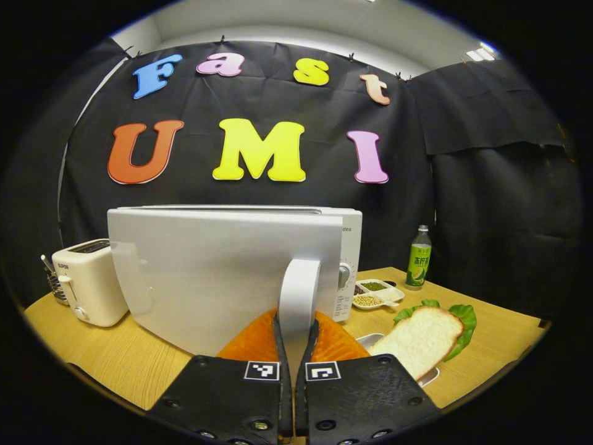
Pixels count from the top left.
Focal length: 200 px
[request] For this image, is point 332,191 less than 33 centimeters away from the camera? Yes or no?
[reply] no
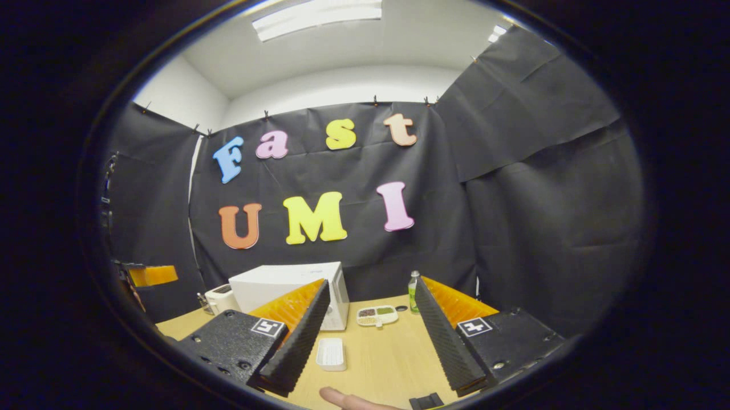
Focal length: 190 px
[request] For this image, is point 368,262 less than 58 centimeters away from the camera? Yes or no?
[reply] no
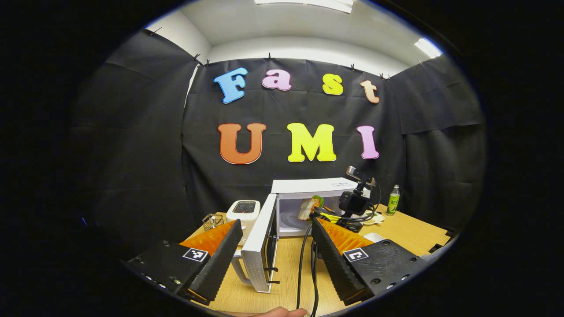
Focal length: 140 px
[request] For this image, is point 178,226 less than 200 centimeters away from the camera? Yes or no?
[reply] yes
